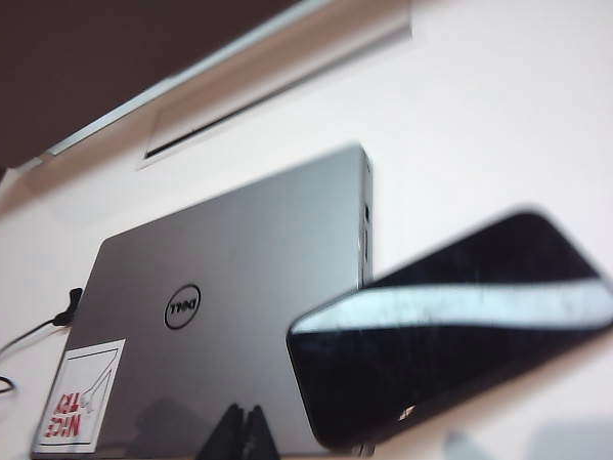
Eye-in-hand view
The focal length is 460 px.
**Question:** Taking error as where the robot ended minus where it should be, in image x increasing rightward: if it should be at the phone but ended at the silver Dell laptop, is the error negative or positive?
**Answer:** Negative.

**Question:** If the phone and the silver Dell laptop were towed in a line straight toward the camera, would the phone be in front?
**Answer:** Yes.

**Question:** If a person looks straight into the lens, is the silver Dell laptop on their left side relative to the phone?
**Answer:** No.

